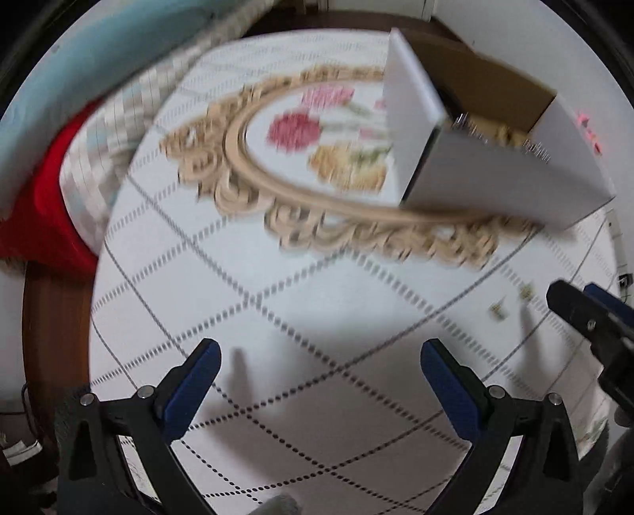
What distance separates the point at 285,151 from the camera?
Estimated at 6.3 in.

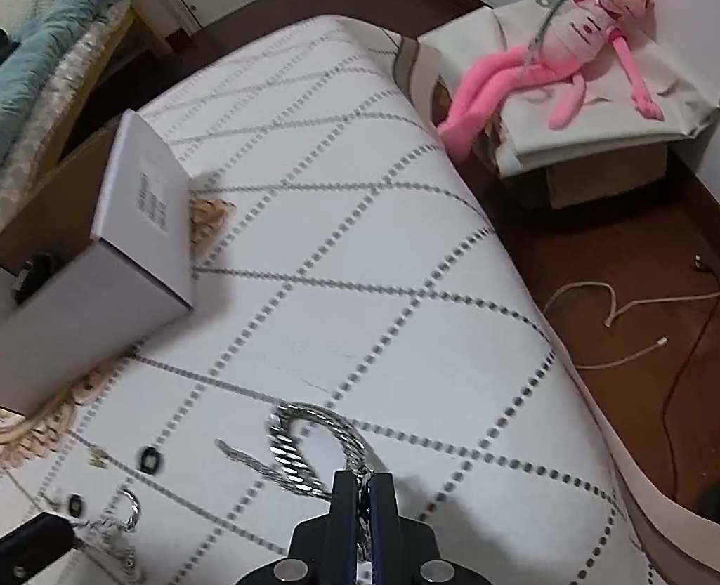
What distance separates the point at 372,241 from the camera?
Estimated at 7.8 in.

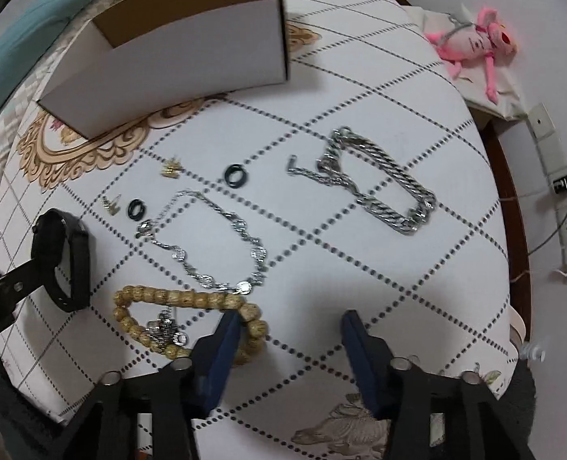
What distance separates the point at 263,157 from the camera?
Estimated at 5.5 in.

